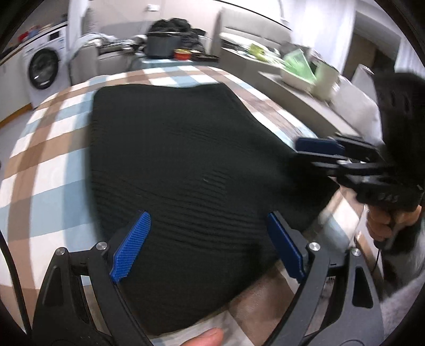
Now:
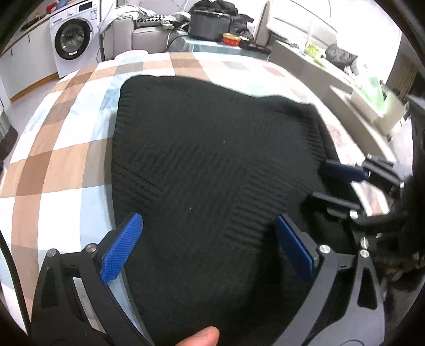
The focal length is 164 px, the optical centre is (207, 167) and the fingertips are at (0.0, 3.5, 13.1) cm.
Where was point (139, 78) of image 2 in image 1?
[109, 88]
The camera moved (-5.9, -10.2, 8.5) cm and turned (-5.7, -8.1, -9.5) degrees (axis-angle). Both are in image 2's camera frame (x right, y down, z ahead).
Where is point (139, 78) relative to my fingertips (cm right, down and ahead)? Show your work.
Match in image 1: (109, 88)
Lens distortion: too large to triangulate
Estimated depth ≈ 19.3 cm
Right of the camera ≈ -9.8 cm
Down from the camera ≈ -12.7 cm
From the fingertips = (right, down, depth) − fingertips = (-9.8, -12.7, 19.3) − (0.0, 3.5, 13.1) = (-9.8, -16.2, 6.2) cm
Between the fingers? no
